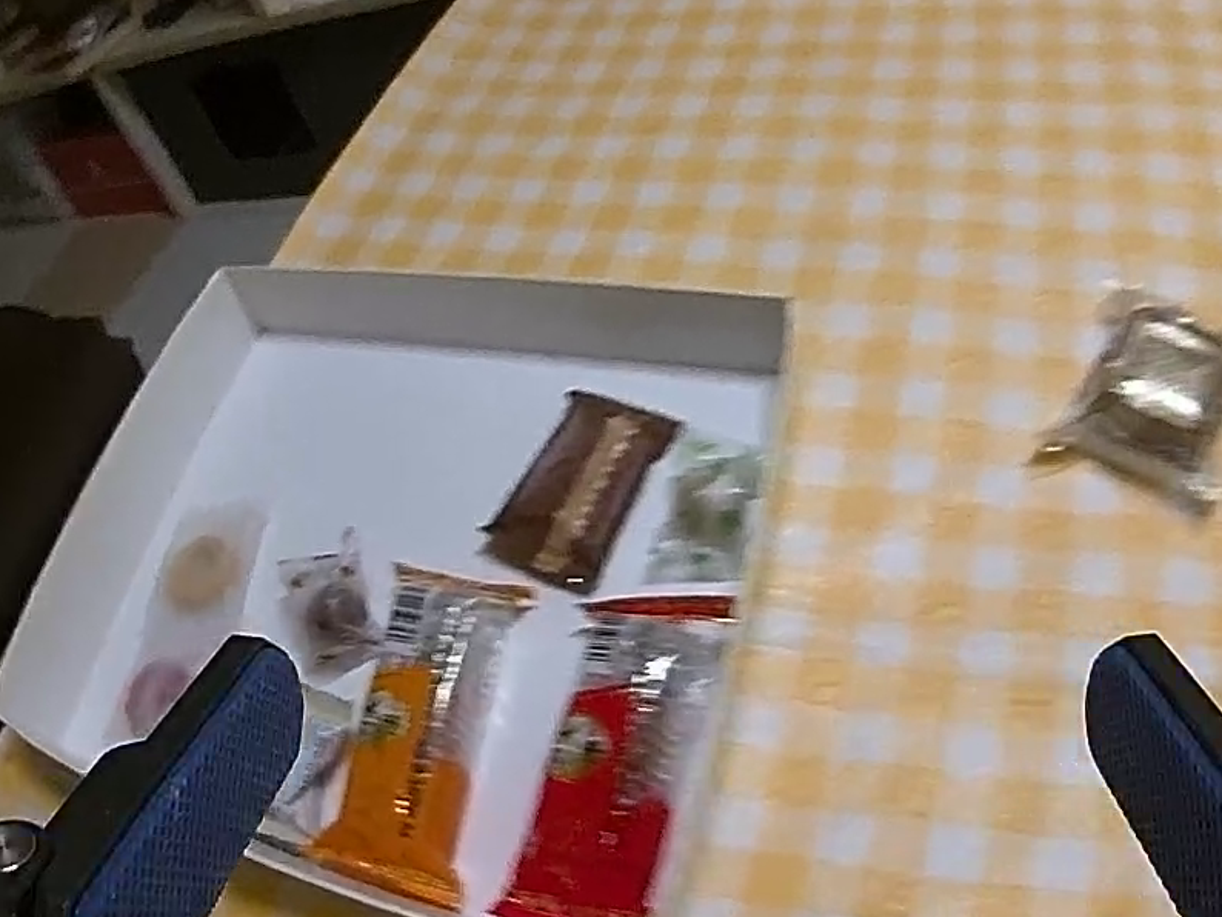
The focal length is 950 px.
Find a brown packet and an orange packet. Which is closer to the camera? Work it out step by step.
Brown packet: at (567, 510), depth ≈ 39.0 cm
Orange packet: at (439, 676), depth ≈ 33.2 cm
Depths: 33.2 < 39.0
Closer to the camera: orange packet
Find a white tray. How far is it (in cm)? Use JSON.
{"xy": [379, 405], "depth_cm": 45.9}
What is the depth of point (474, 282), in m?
0.439
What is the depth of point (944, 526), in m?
0.373
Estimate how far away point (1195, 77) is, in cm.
48.4
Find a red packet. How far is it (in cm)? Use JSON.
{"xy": [651, 654], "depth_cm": 32.1}
